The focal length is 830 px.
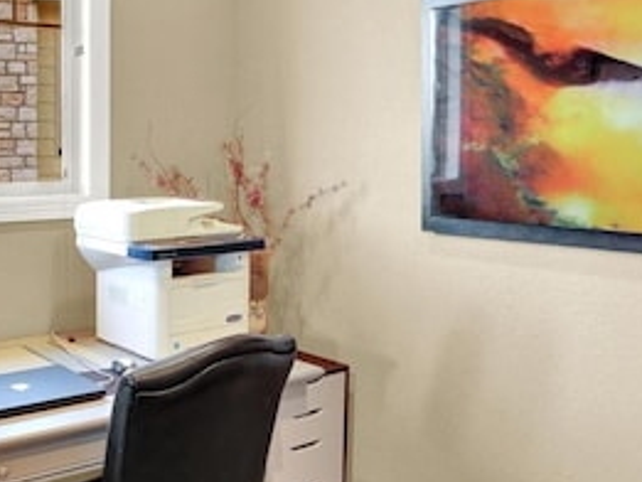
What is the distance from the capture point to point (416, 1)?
2590 mm

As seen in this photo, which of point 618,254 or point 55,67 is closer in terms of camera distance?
point 618,254

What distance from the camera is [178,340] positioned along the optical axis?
241 centimetres

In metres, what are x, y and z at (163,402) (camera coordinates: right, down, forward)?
(-0.31, 0.32, 1.62)

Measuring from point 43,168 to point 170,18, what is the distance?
0.72 m

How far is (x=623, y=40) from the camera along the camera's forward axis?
84.5 inches

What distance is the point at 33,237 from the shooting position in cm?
263

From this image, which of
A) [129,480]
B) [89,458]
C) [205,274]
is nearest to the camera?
[129,480]

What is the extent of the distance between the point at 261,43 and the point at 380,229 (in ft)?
2.84

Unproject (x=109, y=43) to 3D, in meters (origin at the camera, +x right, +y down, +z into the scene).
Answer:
(-0.73, -0.69, 2.76)

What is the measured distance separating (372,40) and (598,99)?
2.54ft

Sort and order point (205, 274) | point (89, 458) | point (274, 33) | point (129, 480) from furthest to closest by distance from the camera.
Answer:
point (274, 33) > point (205, 274) > point (89, 458) > point (129, 480)

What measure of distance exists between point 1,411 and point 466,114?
1.50 m

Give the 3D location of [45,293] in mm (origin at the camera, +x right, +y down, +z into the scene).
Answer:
(-919, 181, 2669)

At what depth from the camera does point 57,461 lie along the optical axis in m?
1.94

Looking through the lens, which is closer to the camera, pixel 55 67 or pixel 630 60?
pixel 630 60

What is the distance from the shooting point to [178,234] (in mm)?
2412

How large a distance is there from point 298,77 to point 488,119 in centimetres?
78

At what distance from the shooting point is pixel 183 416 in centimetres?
168

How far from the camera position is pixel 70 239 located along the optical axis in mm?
2728

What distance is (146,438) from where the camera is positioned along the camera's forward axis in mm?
1624

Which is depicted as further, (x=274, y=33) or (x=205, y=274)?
(x=274, y=33)

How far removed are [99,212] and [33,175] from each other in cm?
50
